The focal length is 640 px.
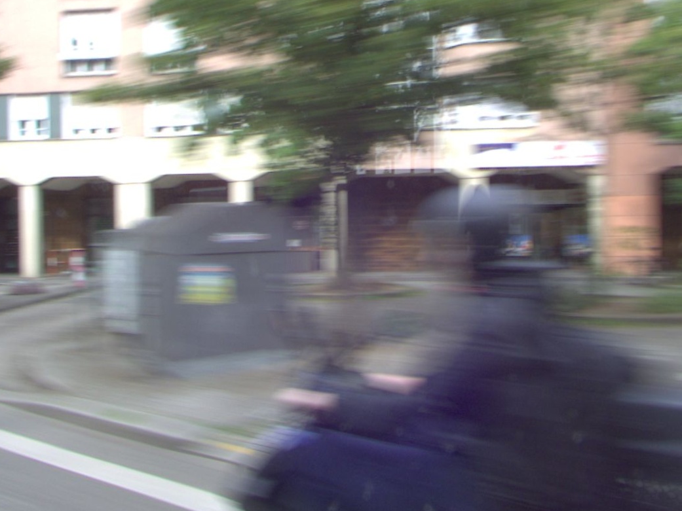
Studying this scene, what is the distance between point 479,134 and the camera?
20.8 m

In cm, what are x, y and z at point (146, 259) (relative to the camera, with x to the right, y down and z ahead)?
(-214, 4, 707)

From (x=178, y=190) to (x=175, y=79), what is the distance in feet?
60.7

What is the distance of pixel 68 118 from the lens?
22.4 meters

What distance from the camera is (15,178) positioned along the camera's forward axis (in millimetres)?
22508

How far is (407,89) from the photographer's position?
25.4 ft

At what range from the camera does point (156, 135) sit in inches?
870

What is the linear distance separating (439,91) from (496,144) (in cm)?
1329

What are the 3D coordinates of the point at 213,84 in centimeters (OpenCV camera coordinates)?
(-142, -185, 715)

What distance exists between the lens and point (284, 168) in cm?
1550

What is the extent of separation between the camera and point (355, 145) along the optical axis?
8.04m

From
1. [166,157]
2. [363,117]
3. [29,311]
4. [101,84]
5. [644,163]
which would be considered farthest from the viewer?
[166,157]

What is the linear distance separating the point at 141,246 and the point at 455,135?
1530 cm

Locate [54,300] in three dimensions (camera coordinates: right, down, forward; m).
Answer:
(-6.81, 1.02, 15.20)

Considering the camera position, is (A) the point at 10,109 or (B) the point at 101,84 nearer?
(B) the point at 101,84

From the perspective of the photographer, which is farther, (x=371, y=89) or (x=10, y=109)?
(x=10, y=109)

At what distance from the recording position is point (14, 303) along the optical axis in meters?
13.8

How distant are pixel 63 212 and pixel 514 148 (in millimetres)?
17047

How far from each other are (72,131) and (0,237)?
6318 millimetres

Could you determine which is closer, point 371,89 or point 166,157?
point 371,89

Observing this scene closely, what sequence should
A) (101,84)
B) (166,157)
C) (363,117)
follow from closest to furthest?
(101,84) → (363,117) → (166,157)

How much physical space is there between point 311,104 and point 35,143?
17.6 meters

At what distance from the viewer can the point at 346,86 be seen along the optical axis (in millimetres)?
7070
